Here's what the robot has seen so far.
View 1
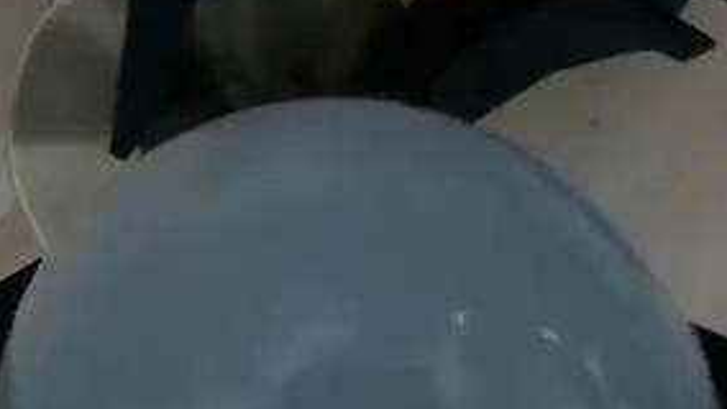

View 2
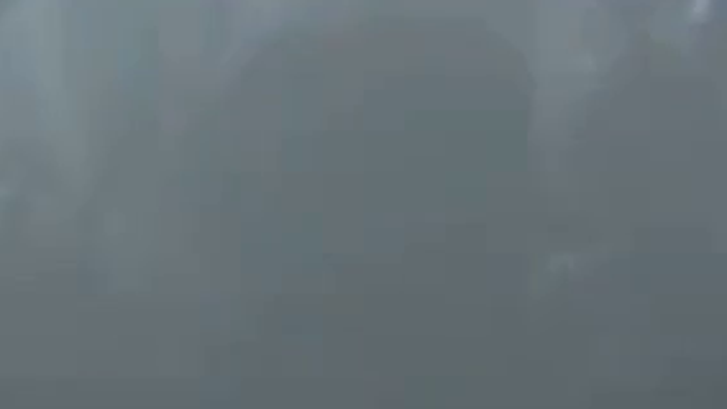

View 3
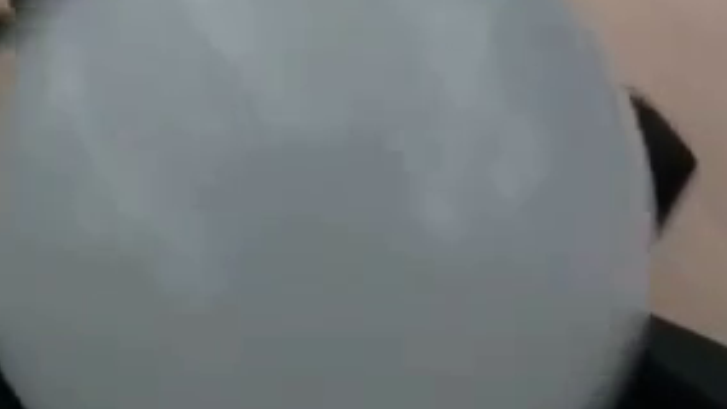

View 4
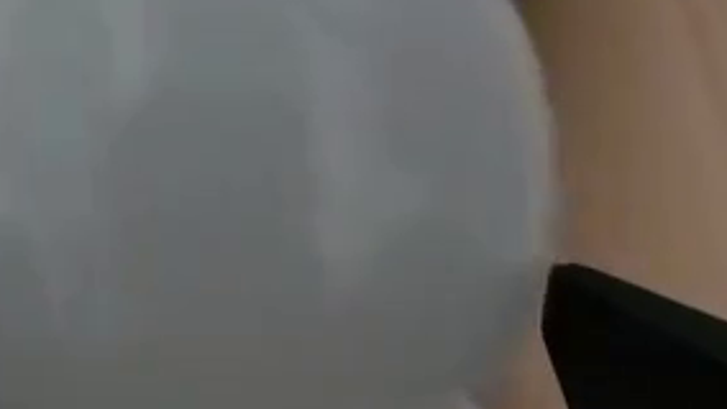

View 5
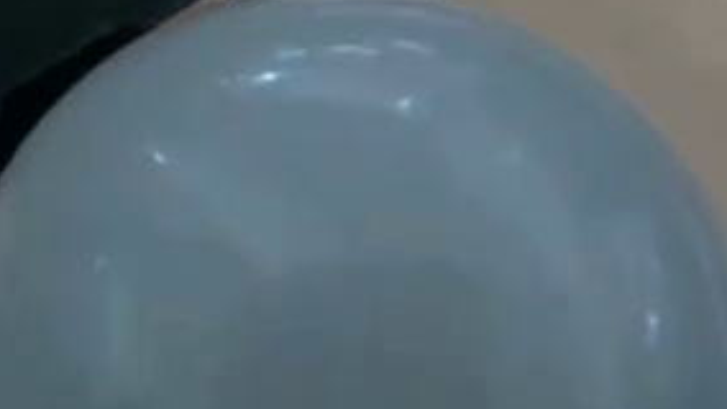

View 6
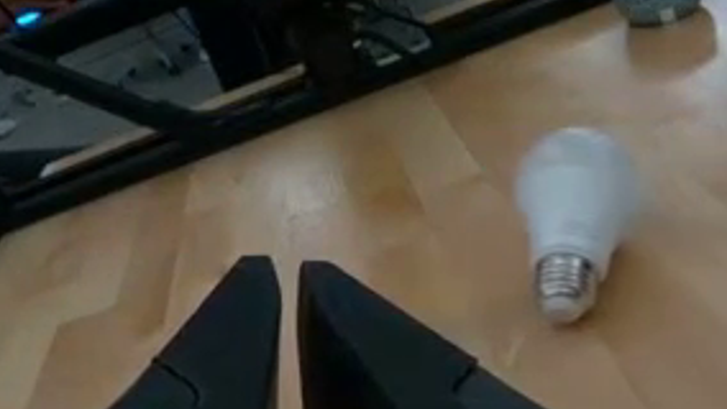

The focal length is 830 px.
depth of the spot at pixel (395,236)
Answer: 0.505 m
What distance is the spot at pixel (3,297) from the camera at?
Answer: 0.625 m
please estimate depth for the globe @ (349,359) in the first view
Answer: 0.063 m
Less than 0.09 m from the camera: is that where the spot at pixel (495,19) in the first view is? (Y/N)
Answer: N
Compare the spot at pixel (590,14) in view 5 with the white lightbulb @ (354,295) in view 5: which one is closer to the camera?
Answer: the white lightbulb @ (354,295) in view 5
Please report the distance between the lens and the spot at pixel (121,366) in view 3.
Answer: 0.065 m
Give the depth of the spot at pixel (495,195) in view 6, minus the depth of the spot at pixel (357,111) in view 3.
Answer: 0.439 m
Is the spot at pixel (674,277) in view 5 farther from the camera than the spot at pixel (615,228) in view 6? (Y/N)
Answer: N
